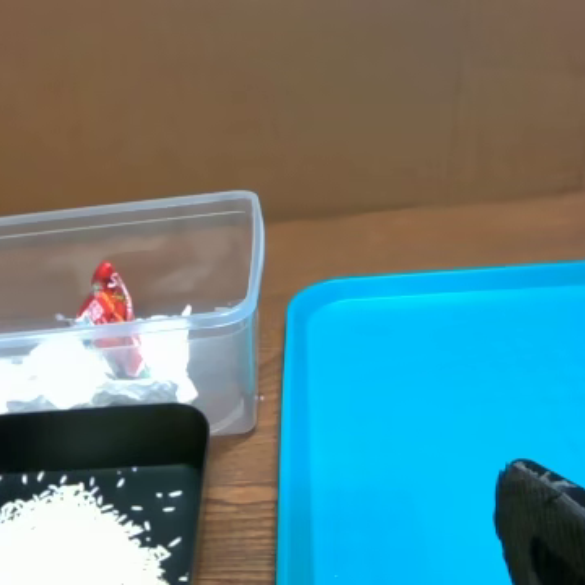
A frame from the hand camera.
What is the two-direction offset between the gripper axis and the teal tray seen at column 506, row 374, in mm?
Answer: It's 170 mm to the right and 127 mm down.
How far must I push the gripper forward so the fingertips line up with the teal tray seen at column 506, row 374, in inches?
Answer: 8.5 in in the pointing direction.
